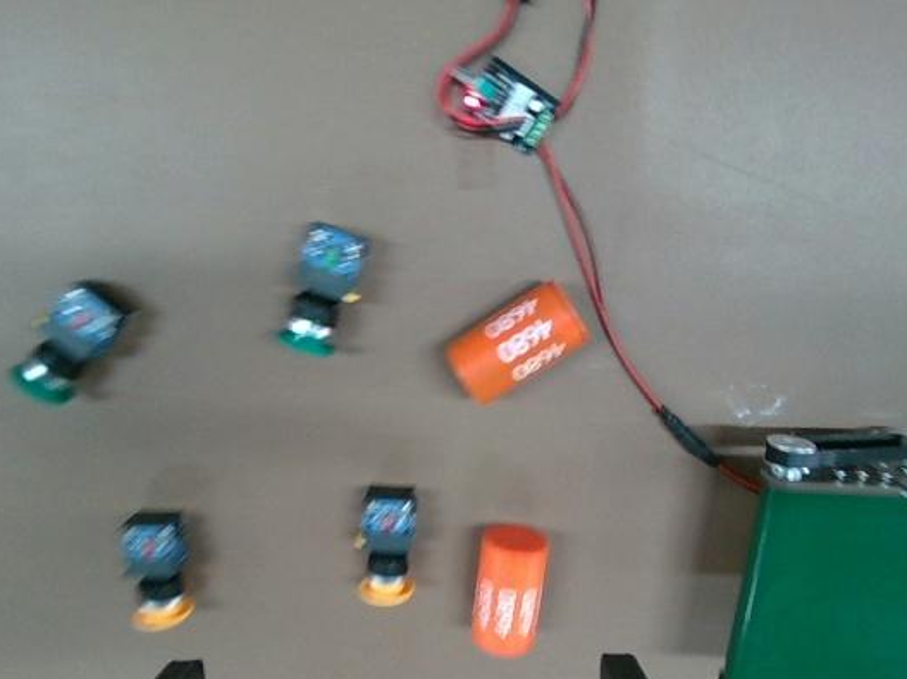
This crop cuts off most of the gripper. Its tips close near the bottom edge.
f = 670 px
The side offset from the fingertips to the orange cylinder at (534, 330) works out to 6 cm to the right.
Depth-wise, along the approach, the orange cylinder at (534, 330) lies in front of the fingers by 24 cm.
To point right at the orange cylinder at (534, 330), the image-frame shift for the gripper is up.
